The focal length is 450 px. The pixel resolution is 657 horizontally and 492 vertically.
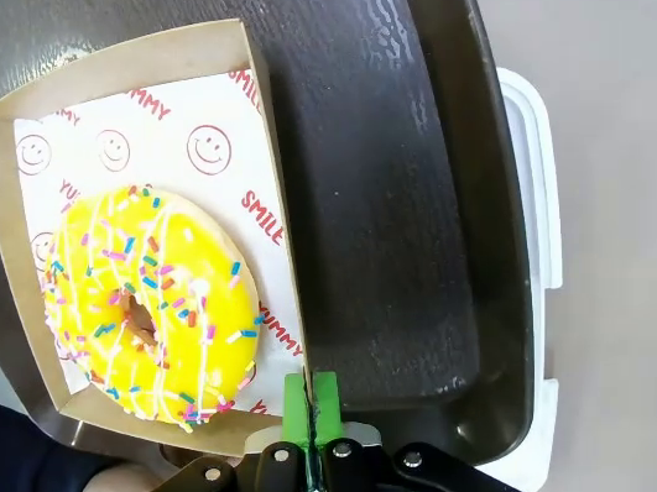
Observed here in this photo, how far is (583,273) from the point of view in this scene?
35.6 centimetres

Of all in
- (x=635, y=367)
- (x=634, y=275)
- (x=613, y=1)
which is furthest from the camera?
(x=635, y=367)

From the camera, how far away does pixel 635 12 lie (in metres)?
0.267

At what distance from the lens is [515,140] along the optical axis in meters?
0.316

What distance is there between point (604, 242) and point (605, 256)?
0.043 ft

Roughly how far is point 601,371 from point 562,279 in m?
0.120

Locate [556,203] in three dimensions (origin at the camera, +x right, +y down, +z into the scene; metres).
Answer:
(0.177, -0.034, 0.317)

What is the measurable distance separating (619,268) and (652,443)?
0.837 feet

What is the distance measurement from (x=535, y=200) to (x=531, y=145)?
0.143 ft

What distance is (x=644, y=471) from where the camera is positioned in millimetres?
417

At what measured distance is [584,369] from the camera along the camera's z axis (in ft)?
1.271

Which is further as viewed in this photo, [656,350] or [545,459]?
[545,459]

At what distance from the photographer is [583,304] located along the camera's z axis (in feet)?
1.198

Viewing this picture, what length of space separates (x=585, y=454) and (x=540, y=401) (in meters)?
0.138

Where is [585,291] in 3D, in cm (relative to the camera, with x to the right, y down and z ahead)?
(23.4, 3.9, 36.0)

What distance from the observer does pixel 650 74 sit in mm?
282

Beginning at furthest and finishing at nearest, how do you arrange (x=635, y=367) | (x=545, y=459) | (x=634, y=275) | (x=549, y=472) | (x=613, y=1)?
(x=549, y=472) > (x=545, y=459) > (x=635, y=367) > (x=634, y=275) > (x=613, y=1)

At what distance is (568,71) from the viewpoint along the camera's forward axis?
30.1 centimetres

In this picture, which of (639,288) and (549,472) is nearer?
(639,288)

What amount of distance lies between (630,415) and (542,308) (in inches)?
8.17

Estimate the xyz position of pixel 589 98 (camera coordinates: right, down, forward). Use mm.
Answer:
(210, -119, 304)

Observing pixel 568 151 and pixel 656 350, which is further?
pixel 656 350

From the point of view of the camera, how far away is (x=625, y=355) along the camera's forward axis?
372 millimetres
